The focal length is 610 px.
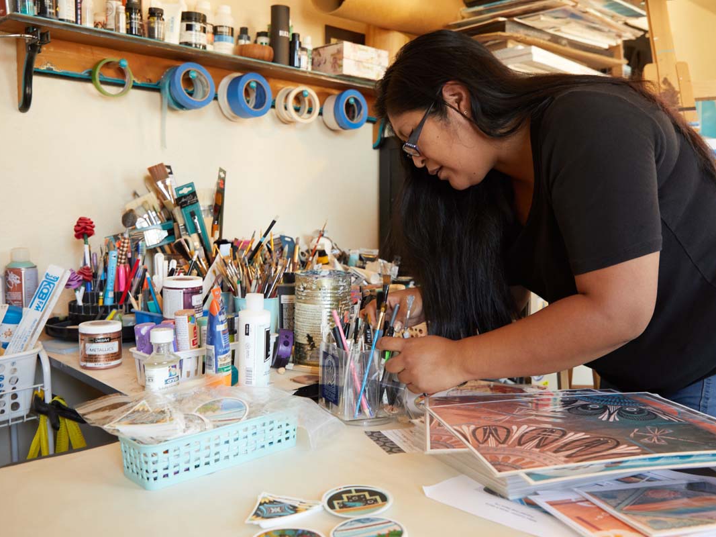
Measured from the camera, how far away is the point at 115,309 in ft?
4.65

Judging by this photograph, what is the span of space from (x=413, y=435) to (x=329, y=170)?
4.37ft

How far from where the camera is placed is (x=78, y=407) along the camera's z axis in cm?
86

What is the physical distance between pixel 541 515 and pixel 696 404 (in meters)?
0.45

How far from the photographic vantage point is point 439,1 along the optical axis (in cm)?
200

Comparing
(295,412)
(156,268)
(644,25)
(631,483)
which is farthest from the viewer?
(644,25)

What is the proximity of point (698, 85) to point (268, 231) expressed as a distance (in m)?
1.44

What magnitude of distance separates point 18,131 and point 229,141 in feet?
1.84

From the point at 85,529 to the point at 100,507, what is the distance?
0.17 feet

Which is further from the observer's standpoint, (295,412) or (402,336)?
(402,336)

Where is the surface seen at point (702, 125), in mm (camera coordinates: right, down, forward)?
(1855, -768, 3254)

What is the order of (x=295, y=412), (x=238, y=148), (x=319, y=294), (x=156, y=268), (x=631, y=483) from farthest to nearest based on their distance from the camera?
(x=238, y=148) → (x=156, y=268) → (x=319, y=294) → (x=295, y=412) → (x=631, y=483)

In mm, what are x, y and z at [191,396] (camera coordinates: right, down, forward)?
(-238, 183, 872)

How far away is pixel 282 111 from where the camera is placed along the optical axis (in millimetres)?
1882

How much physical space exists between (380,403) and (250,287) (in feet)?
1.39

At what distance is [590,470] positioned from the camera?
622 millimetres

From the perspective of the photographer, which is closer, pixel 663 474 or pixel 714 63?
pixel 663 474

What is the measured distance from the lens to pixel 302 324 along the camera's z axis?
1.24 metres

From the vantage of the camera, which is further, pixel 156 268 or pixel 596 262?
pixel 156 268

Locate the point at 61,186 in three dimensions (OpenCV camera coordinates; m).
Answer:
(-0.74, -0.20, 1.54)

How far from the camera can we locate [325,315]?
122 centimetres

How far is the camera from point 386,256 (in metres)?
1.89

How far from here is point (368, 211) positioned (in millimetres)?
2211
